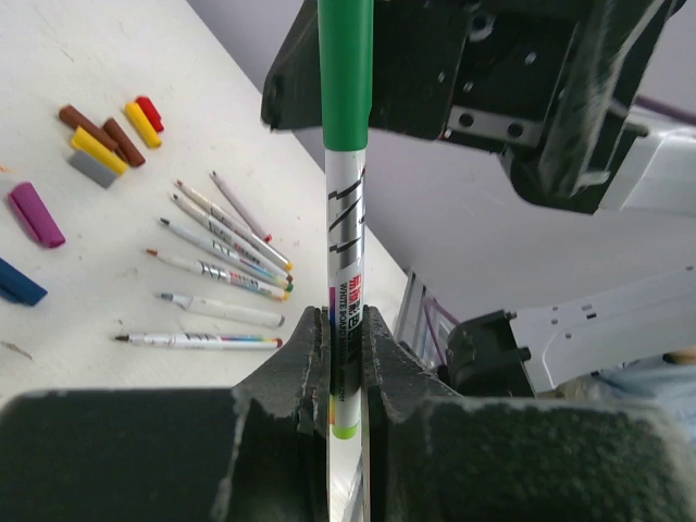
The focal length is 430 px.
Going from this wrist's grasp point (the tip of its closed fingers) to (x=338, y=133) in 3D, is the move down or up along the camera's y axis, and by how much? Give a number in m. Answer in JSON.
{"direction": "up", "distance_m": 0.049}

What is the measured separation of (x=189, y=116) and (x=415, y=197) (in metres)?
0.359

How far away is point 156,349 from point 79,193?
0.398 ft

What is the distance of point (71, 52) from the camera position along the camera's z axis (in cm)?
35.5

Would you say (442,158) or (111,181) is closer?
(111,181)

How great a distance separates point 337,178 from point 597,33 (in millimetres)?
76

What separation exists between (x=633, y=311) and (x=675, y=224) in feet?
1.144

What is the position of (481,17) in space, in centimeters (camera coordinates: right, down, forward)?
(5.1, -9.5, 16.2)

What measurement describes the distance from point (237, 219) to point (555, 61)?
1.017 feet

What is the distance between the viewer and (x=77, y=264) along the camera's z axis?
260 mm

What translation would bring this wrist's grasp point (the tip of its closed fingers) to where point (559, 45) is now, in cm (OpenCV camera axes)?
(8.1, -10.2, 1.2)

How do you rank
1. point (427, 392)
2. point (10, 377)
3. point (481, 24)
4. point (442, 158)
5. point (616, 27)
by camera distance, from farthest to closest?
point (442, 158), point (10, 377), point (481, 24), point (616, 27), point (427, 392)

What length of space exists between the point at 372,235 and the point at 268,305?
0.314 m

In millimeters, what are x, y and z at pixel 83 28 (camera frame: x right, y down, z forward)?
(-242, -216, 384)

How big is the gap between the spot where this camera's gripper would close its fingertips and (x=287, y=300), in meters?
0.261

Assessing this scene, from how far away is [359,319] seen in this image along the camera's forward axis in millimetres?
124

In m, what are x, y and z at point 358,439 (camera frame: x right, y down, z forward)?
(0.009, 0.155, 0.377)

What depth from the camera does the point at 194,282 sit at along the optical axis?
325 mm

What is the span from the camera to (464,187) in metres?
0.650

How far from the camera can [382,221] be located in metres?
0.697

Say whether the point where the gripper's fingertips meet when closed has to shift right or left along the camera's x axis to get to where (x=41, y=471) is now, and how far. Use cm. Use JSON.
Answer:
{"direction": "left", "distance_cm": 2.2}

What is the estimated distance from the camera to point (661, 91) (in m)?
0.522

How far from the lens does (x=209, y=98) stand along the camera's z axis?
1.619 feet

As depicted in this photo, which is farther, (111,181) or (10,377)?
(111,181)

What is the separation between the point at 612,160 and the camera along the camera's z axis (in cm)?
24.8

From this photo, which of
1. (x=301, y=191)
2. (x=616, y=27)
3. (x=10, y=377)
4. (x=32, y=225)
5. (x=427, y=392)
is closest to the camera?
(x=427, y=392)
